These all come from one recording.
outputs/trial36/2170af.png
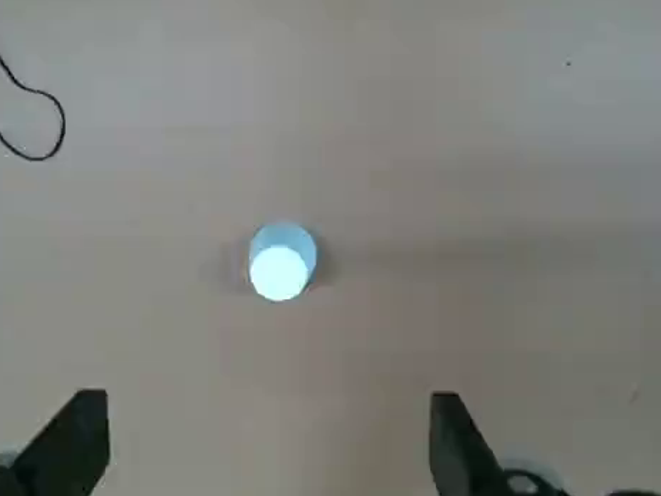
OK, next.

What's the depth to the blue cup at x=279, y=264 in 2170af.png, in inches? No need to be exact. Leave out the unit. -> 22
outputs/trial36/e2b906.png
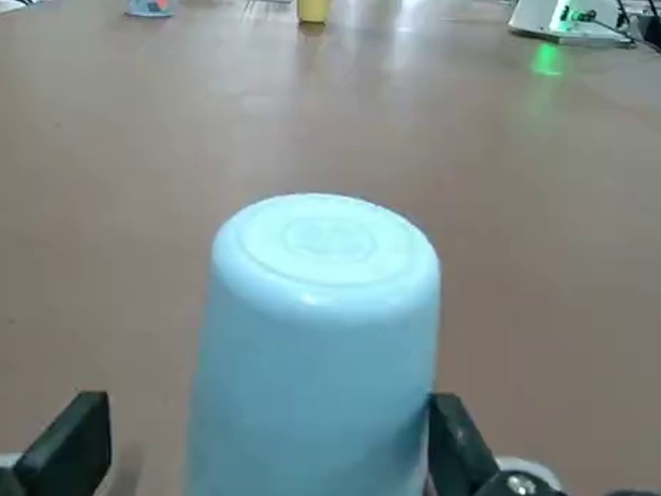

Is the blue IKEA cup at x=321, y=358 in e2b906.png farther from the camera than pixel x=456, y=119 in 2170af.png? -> No
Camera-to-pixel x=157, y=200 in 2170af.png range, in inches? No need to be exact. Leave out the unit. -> 24
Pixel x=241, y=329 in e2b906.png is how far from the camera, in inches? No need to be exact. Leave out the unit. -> 5
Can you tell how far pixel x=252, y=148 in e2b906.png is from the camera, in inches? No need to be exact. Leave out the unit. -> 16
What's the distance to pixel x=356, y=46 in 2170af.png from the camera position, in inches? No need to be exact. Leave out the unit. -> 23
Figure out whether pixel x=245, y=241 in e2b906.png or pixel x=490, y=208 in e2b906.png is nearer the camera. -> pixel x=245, y=241 in e2b906.png
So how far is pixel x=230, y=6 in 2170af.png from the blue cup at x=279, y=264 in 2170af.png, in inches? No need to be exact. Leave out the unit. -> 11
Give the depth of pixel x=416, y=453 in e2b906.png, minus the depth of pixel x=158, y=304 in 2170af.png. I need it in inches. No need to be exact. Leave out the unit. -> -20
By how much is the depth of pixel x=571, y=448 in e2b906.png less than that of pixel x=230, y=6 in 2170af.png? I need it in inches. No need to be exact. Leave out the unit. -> 15
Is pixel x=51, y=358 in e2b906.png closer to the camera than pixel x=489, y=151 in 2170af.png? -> Yes
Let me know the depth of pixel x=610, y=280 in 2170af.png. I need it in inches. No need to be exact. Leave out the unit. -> 26
